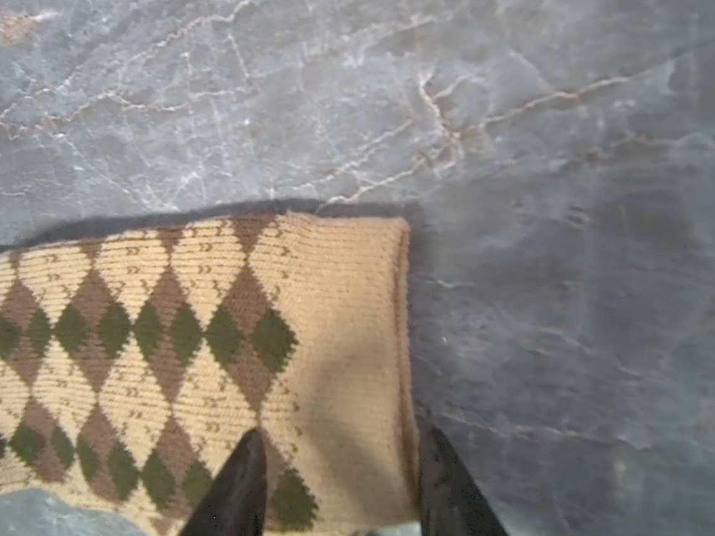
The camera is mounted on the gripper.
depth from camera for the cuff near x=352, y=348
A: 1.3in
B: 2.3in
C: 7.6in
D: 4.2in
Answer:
D
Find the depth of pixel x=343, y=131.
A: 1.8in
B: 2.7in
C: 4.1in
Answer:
C
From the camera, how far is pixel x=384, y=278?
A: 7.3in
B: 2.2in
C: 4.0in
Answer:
C
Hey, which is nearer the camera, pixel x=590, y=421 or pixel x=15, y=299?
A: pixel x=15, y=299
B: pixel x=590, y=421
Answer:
B
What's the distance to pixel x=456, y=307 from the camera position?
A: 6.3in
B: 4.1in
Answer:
B
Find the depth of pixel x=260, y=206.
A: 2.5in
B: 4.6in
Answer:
B
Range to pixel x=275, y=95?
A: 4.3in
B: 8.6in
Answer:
A
